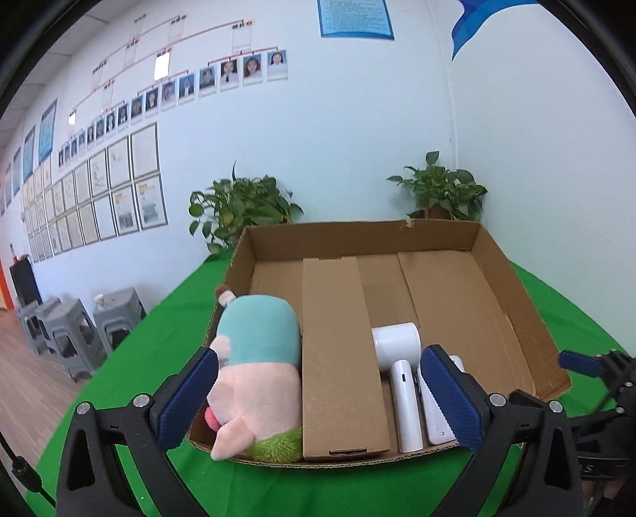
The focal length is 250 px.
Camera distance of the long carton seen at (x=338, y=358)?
roughly 24.7 cm

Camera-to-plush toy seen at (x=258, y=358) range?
roughly 22.3 cm

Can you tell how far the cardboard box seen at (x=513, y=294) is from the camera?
roughly 30.8 cm

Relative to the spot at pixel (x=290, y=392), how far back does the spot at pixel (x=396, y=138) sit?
roughly 83.0 cm

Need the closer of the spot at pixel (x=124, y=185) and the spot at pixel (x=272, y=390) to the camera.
the spot at pixel (x=272, y=390)

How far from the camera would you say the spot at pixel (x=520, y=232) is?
roughly 65.0 cm

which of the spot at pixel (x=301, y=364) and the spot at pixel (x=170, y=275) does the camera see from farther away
the spot at pixel (x=170, y=275)

